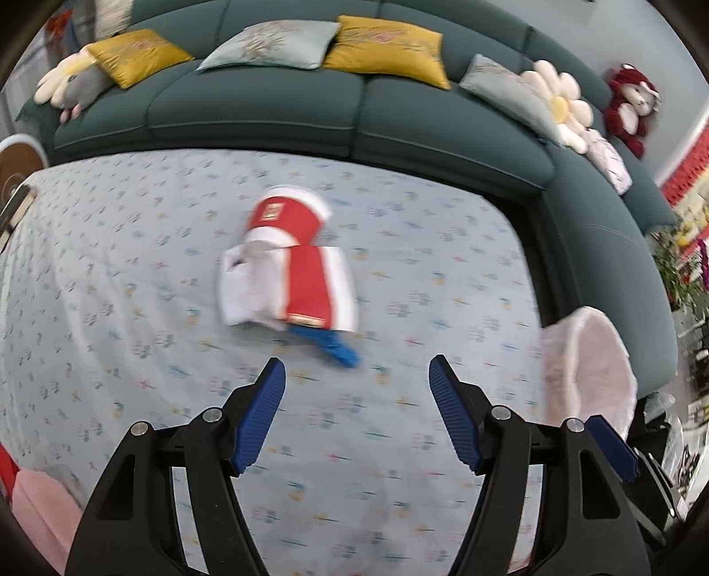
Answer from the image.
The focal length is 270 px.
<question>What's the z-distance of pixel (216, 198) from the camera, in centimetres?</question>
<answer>approximately 31.4 cm</answer>
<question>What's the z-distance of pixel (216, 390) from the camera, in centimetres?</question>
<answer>approximately 21.3 cm</answer>
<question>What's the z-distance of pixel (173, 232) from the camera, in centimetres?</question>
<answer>approximately 27.7 cm</answer>
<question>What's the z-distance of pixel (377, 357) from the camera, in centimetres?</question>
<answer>approximately 25.6 cm</answer>
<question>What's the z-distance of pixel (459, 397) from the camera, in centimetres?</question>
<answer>approximately 8.5 cm</answer>
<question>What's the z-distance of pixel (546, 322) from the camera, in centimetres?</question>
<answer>approximately 78.4 cm</answer>
